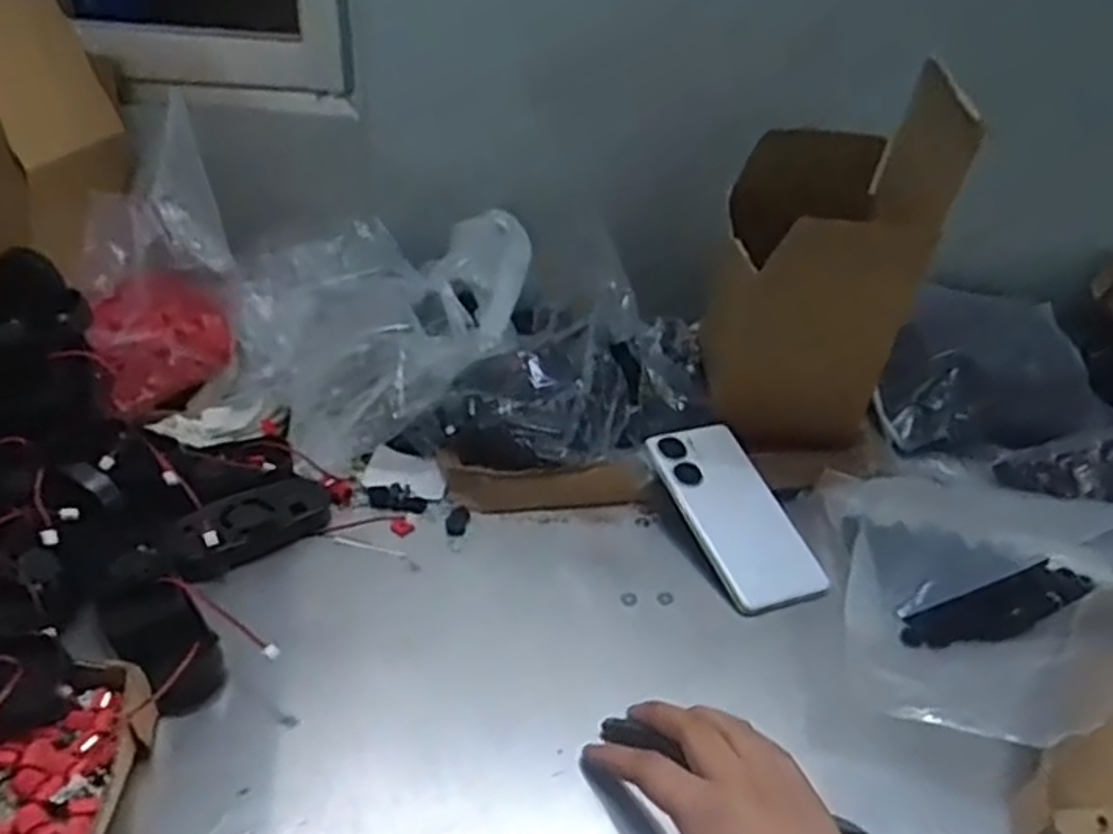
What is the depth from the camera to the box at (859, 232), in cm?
66.9
